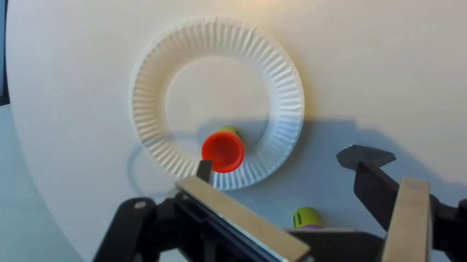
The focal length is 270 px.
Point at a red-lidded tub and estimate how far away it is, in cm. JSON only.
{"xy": [223, 152], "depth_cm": 31.7}
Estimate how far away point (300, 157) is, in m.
0.364
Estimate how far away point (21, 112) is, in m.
0.389
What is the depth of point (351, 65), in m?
0.316
